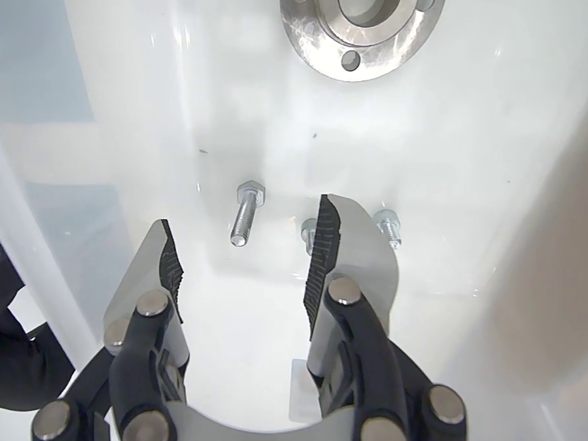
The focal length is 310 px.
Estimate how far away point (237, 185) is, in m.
0.16
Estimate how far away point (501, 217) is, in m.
0.15
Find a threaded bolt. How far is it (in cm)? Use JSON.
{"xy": [387, 220], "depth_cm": 15.8}
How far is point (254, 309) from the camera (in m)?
0.22
